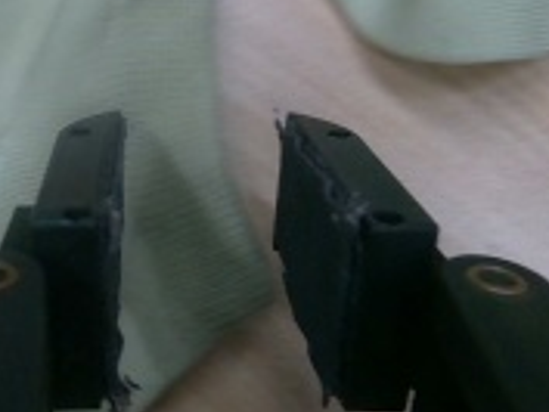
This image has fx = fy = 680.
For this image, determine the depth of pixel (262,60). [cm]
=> 12.7 cm
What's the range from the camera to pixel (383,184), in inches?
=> 3.2 in
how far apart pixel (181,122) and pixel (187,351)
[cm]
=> 4.0 cm
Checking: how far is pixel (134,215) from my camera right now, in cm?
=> 9.7 cm
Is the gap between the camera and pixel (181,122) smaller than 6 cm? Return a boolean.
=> false
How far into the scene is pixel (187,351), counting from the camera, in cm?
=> 11.3 cm
